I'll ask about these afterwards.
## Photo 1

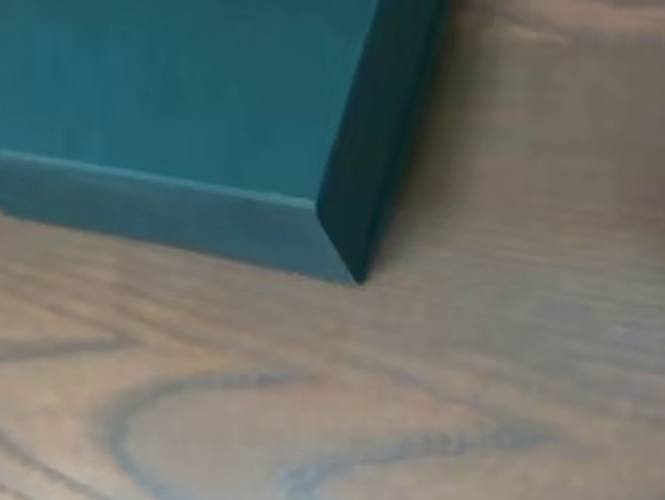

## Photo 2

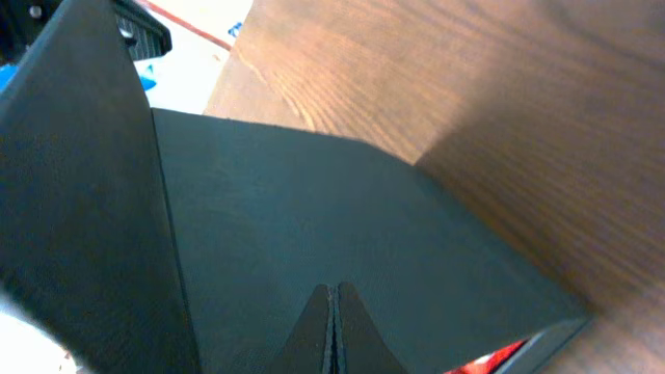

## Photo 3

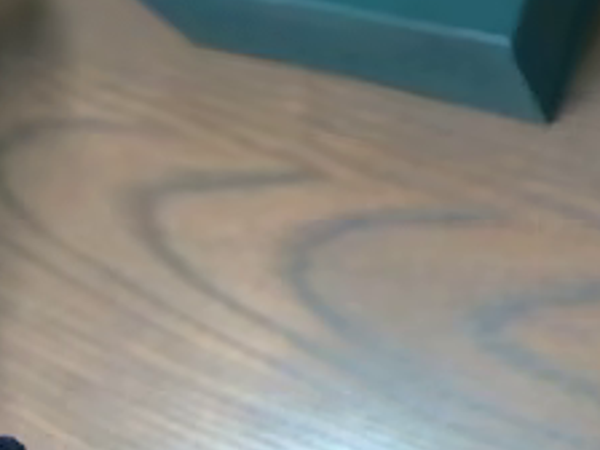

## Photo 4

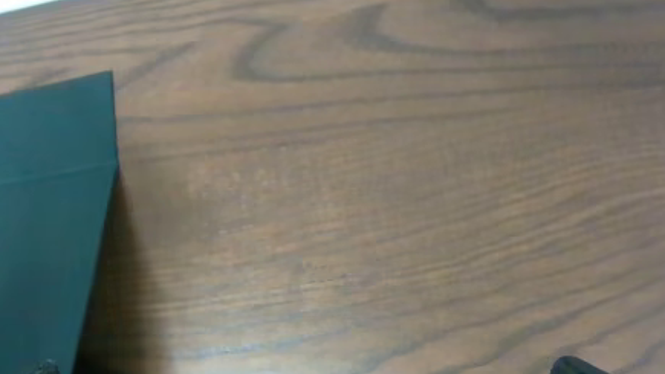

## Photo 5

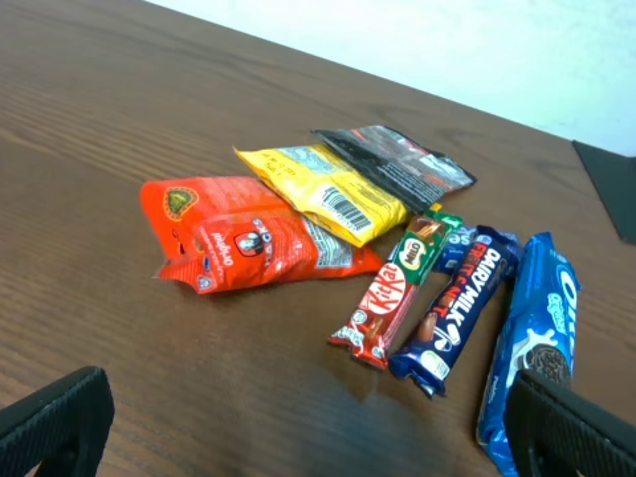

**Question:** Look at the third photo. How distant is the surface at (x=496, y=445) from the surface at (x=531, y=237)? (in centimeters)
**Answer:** Straight line: 8.8 centimeters.

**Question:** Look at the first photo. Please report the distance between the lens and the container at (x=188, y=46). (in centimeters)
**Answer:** It's 36.0 centimeters away.

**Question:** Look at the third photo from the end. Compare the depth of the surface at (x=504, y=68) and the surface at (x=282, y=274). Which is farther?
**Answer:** The surface at (x=282, y=274) is the more distant one.

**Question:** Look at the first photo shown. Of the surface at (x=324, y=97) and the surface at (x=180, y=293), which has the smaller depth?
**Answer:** That's the surface at (x=324, y=97).

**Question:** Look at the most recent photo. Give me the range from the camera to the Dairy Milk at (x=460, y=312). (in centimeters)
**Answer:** It's roughly 27.6 centimeters from the lens.

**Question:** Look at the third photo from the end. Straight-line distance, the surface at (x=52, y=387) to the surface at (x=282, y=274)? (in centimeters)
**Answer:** 13.4 centimeters or so.

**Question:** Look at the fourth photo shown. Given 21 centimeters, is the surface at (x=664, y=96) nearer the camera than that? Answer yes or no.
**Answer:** no

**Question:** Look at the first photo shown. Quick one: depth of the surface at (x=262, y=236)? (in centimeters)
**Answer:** About 36.5 centimeters.

